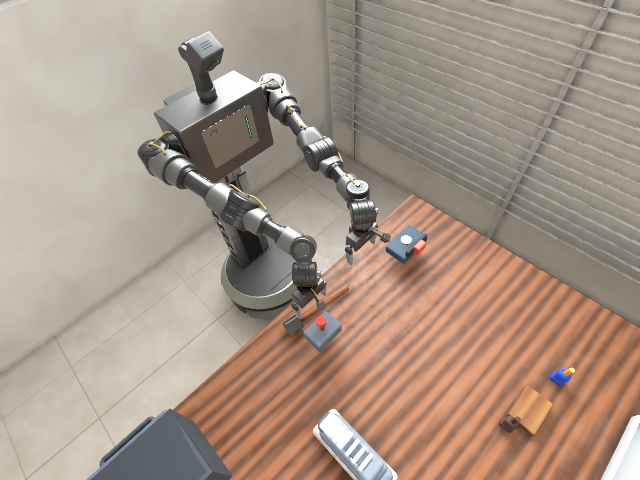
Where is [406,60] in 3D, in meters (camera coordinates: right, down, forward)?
(0.506, -1.050, 2.121)

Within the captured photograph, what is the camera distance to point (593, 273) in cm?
208.9

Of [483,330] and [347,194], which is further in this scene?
[483,330]

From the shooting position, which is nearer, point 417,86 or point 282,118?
point 282,118

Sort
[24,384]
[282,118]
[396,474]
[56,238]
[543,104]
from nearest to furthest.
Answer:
1. [396,474]
2. [282,118]
3. [543,104]
4. [56,238]
5. [24,384]

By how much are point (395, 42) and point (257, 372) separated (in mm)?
1922

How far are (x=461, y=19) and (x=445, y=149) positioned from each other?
72.8 centimetres

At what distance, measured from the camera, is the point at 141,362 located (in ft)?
7.103

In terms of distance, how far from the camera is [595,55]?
1.464m

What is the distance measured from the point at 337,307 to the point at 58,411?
1.771 metres

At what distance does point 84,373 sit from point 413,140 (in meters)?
2.529

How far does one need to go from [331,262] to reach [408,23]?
1483 mm

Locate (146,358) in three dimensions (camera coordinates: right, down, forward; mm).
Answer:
(-1042, 712, 2177)

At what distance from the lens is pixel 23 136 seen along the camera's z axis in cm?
161.1

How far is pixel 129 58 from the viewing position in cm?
174.1

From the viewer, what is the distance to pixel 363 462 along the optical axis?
3.459 feet

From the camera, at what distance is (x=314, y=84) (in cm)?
273.0

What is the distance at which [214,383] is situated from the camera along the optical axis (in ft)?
4.383

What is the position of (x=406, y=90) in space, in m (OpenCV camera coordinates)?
(0.538, -0.929, 2.253)

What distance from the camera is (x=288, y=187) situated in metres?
2.939

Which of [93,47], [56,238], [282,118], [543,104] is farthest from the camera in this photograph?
[56,238]

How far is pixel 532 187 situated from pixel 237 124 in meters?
1.658

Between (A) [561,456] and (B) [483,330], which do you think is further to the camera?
(B) [483,330]
